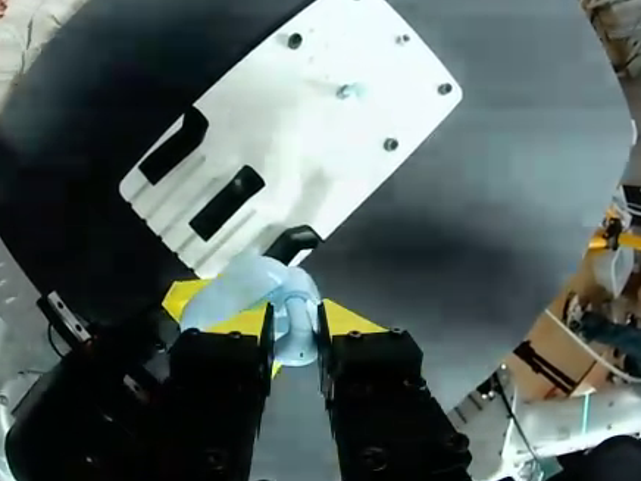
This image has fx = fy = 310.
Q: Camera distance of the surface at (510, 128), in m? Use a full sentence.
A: From the lens, the surface at (510, 128) is about 0.284 meters away.
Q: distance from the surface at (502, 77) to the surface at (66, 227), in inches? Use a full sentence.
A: The actual distance between the surface at (502, 77) and the surface at (66, 227) is close to 19.1 inches.
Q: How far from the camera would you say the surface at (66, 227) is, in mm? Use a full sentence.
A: Seen from the camera, the surface at (66, 227) lies at a depth of 231 millimeters.
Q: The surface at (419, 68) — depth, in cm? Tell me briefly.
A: The surface at (419, 68) is at a depth of 24.5 centimeters.
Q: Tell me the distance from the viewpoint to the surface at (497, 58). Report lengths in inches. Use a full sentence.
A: The camera sees the surface at (497, 58) at a depth of 10.3 inches.
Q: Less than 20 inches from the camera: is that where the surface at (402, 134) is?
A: Yep
